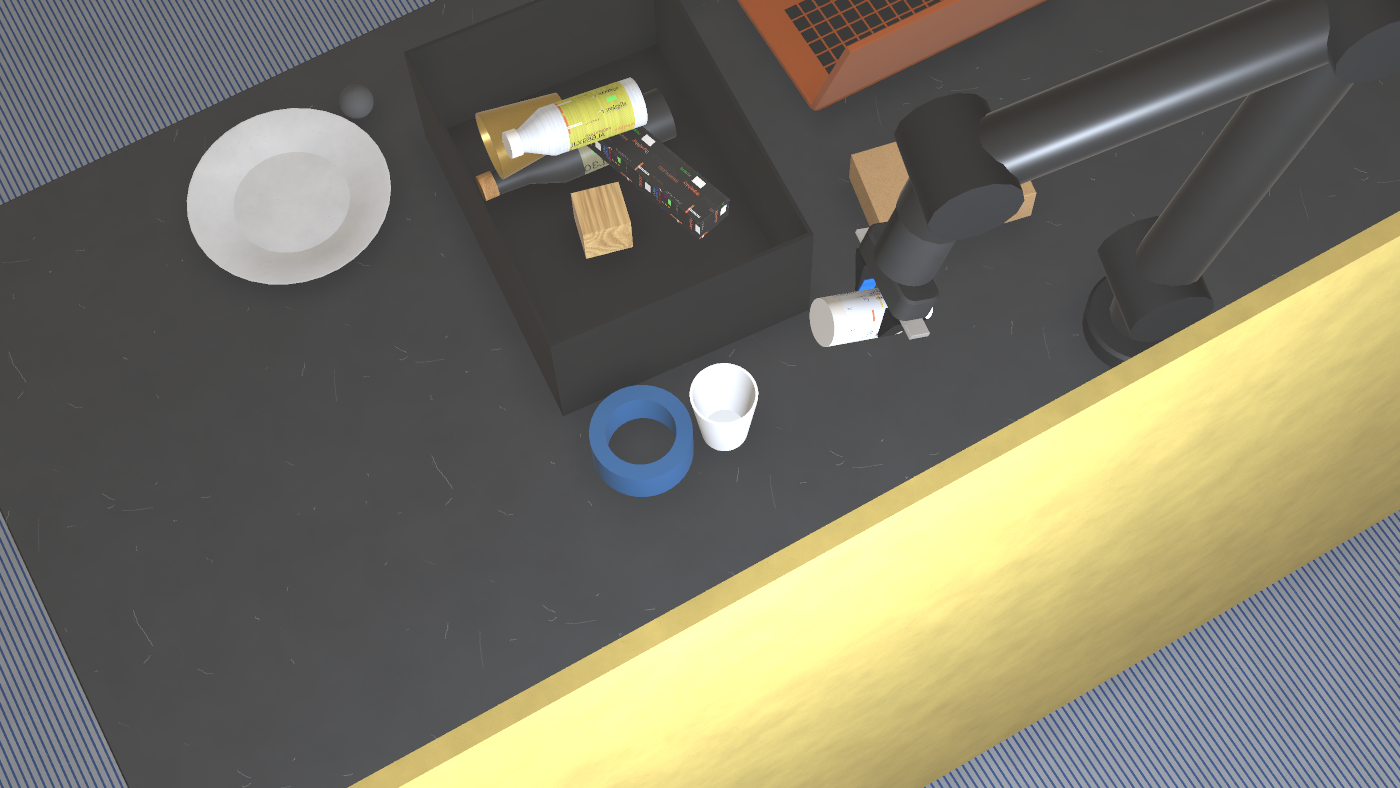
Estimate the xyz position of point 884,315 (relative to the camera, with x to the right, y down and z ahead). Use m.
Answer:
(0.181, -0.077, 2.045)

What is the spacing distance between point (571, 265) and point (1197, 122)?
29.35 inches

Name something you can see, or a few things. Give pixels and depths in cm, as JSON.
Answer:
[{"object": "ball", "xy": [356, 101], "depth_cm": 241.3}, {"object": "box", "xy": [665, 179], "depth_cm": 229.0}]

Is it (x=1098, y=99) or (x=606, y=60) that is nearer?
(x=1098, y=99)

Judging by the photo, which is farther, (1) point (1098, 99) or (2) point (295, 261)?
(2) point (295, 261)

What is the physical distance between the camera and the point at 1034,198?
2.338 meters

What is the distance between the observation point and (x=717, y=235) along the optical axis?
2.367 m

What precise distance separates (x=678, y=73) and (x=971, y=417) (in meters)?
0.538

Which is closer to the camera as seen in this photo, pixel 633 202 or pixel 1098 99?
pixel 1098 99

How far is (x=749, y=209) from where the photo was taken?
2.379 m

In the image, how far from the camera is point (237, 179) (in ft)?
7.897

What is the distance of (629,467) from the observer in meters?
2.198

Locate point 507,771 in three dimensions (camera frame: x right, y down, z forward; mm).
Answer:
(-161, 315, 1740)

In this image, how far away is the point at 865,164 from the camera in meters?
2.347

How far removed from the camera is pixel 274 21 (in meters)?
3.321

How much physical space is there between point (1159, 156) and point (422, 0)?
1391 mm

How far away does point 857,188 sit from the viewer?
7.785 feet

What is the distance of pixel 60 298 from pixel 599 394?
626 mm
